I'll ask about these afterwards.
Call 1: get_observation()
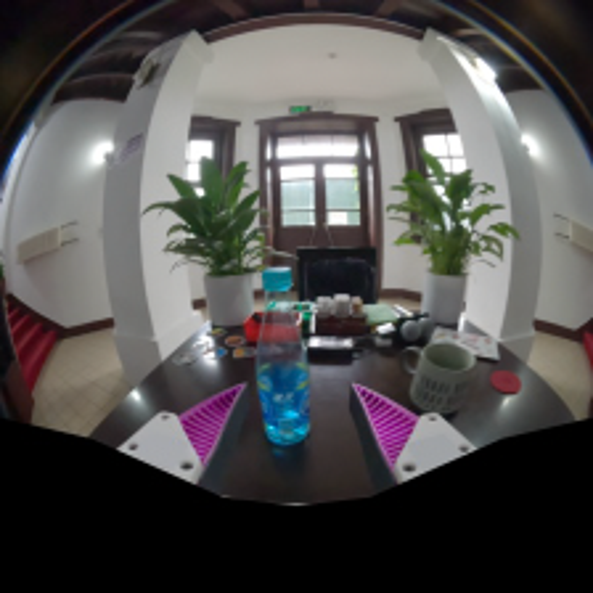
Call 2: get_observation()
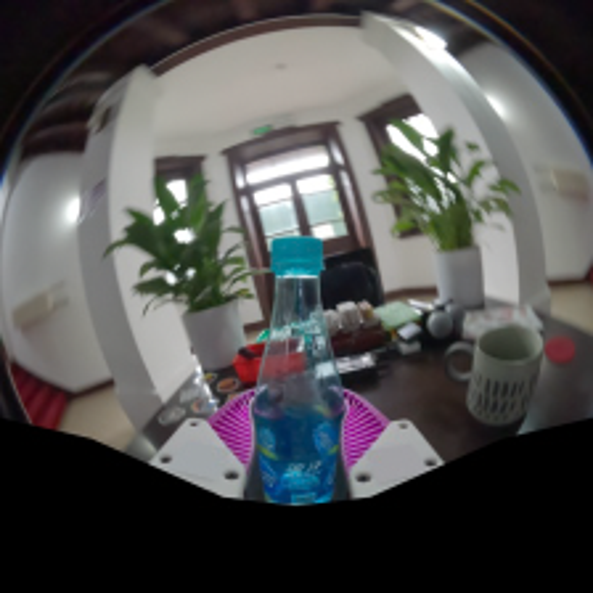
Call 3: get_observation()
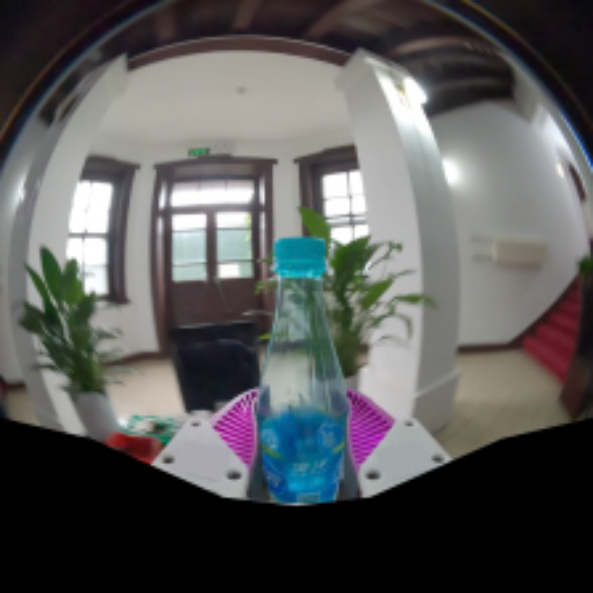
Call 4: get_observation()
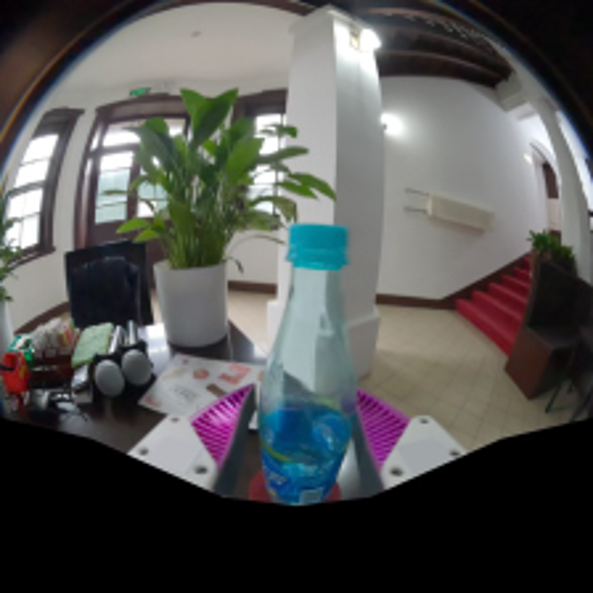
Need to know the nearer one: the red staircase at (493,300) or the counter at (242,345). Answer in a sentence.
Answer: Weighing the red staircase at (493,300) against the counter at (242,345) for camera distance, the nearer is the counter.
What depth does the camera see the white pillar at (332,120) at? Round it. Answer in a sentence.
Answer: The camera is separated from the white pillar at (332,120) by 0.8m.
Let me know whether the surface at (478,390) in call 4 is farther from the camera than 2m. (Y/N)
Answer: N
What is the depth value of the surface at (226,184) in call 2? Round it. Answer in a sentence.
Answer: From the lens, the surface at (226,184) in call 2 is about 3.2m away.
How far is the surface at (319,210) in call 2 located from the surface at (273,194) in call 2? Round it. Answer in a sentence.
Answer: The distance of the surface at (319,210) in call 2 from the surface at (273,194) in call 2 is about 0.8m.
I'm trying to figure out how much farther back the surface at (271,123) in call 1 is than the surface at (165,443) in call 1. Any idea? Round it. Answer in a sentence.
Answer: Measured from the camera, the surface at (271,123) in call 1 sits behind the surface at (165,443) in call 1 by 2.9m.
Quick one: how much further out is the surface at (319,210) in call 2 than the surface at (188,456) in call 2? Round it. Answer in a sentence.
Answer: The additional distance from the camera to the surface at (319,210) in call 2, beyond the surface at (188,456) in call 2, is 3.4m.
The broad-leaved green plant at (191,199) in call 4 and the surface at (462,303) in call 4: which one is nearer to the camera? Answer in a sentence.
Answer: Of the broad-leaved green plant at (191,199) in call 4 and the surface at (462,303) in call 4, the one in front from the camera's view is the broad-leaved green plant at (191,199) in call 4.
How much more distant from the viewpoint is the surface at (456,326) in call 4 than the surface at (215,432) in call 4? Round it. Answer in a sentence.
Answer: Taking the surface at (215,432) in call 4 as the reference, the surface at (456,326) in call 4 is farther away by 2.0m.
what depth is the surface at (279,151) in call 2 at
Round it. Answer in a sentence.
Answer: The depth of the surface at (279,151) in call 2 is 3.3m.
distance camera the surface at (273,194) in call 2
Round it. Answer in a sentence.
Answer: Seen from the camera, the surface at (273,194) in call 2 lies at a depth of 3.5m.
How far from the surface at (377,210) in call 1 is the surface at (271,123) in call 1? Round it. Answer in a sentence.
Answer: A string stretched from the surface at (271,123) in call 1 to the surface at (377,210) in call 1 would measure 2.2m.
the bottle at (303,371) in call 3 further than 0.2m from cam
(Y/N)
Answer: N
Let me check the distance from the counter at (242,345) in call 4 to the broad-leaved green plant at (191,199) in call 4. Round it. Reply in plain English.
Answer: Straight-line distance, the counter at (242,345) in call 4 to the broad-leaved green plant at (191,199) in call 4: 0.3m.
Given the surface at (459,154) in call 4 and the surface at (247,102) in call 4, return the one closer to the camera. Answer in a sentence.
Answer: Of the surface at (459,154) in call 4 and the surface at (247,102) in call 4, the camera is closer to the surface at (459,154) in call 4.
